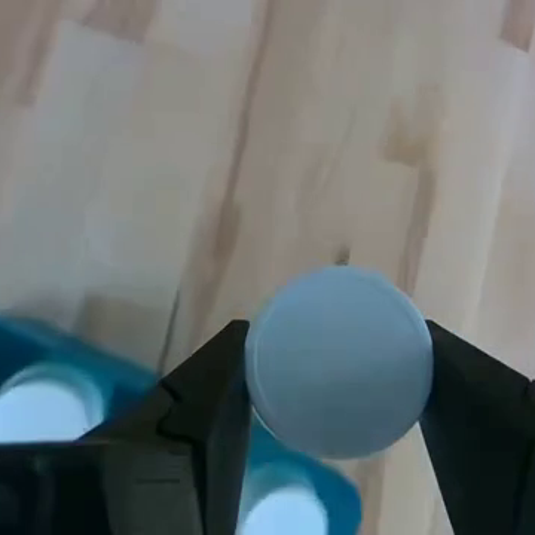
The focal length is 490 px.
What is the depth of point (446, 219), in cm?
29.4
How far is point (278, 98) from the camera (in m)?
0.27
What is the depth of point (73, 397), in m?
0.17
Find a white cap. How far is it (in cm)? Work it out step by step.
Location: (339, 355)
Opposite edges: (339, 268), (339, 456)
Apparent span = 456 - 268 = 188 px
Physical span ≈ 3.4 cm
Distance from the camera = focal length × physical span / apparent span = 490 × 3.4 / 188 = 8.9 cm
